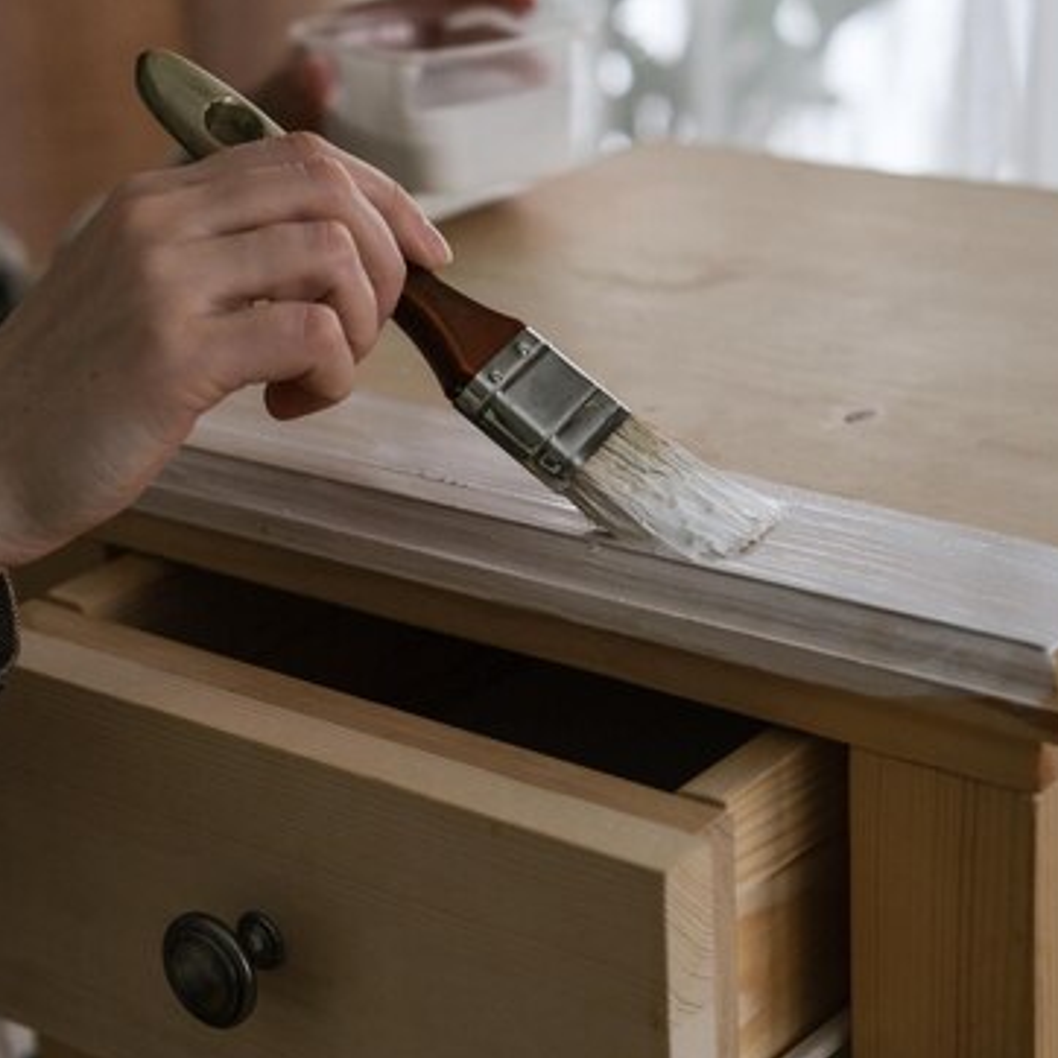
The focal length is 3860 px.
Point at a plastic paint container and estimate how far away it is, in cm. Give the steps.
Position in the image: (451, 97)
Endpoints: (293, 39), (574, 121)
Size in pixels = √((574 − 293)² + (121 − 39)²) = 293 px
Actual size ≈ 10.7 cm
Depth = focal length × actual size ÷ size in pixels = 3860 × 10.7 ÷ 293 = 141.0 cm
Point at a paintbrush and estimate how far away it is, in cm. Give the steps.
Position in the image: (512, 372)
Endpoints: (138, 62), (735, 553)
Size in pixels = √((735 − 138)² + (553 − 62)²) = 773 px
Actual size ≈ 21.4 cm
Depth = focal length × actual size ÷ size in pixels = 3860 × 21.4 ÷ 773 = 106.9 cm
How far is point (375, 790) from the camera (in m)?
1.036
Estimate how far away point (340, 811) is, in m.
1.048
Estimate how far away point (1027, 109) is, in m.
1.765
